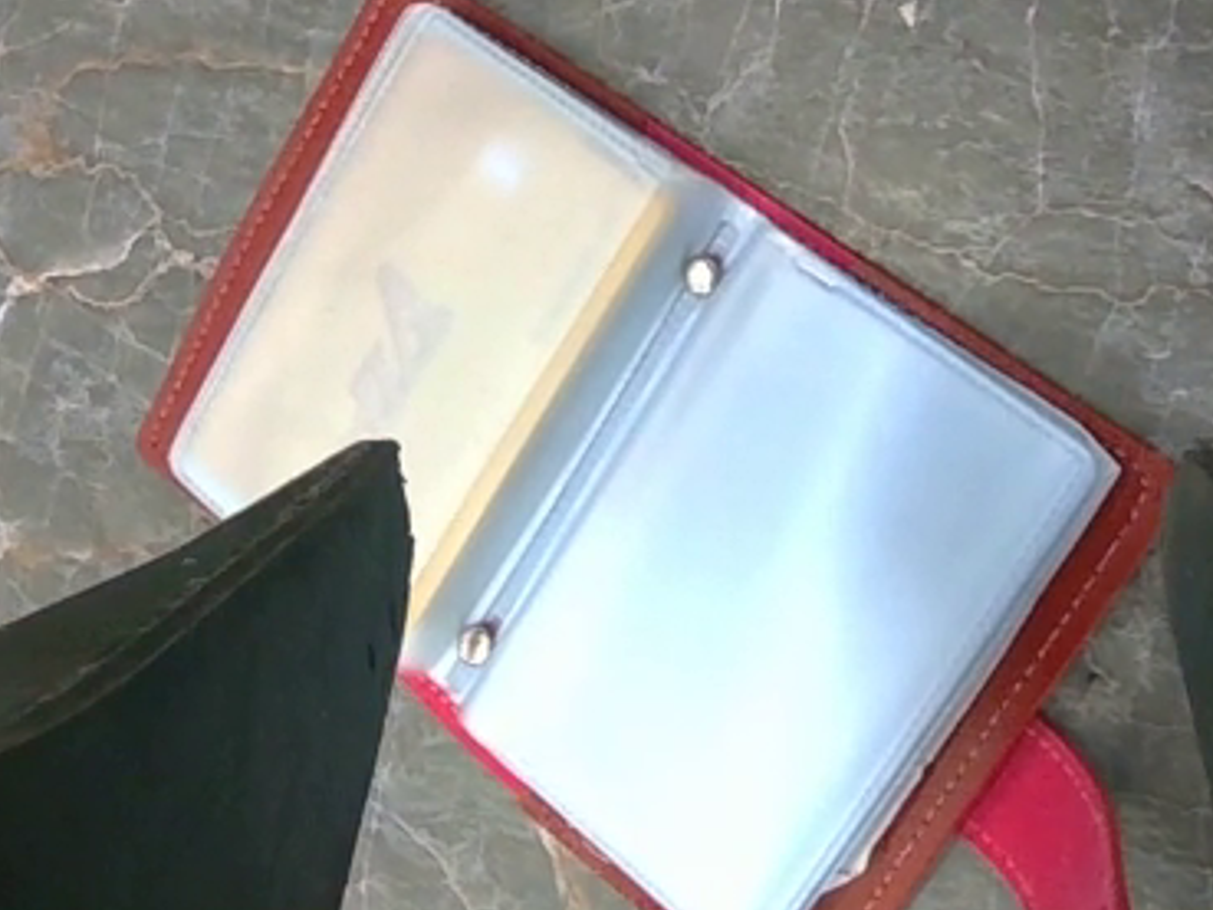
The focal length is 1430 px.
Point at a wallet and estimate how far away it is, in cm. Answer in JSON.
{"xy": [780, 530], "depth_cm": 21.1}
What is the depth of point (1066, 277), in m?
0.21
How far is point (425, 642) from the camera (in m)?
0.23
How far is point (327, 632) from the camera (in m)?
0.12
